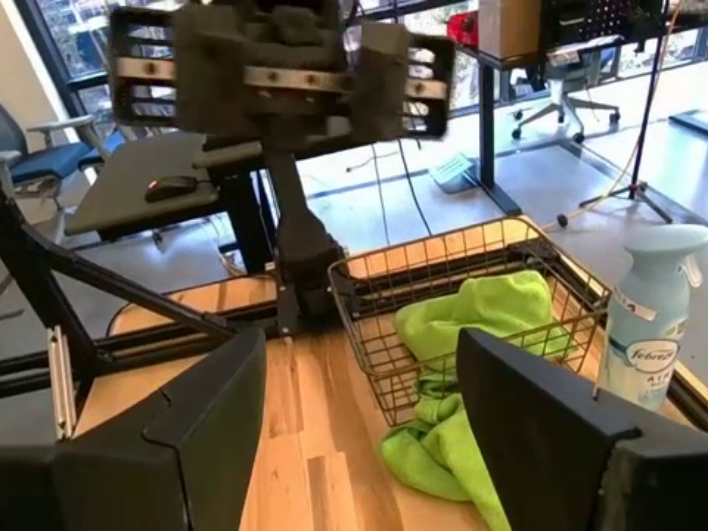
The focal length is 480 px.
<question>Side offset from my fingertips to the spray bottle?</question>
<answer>Right: 26.4 cm.</answer>
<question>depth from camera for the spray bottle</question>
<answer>Roughly 40.4 cm.</answer>
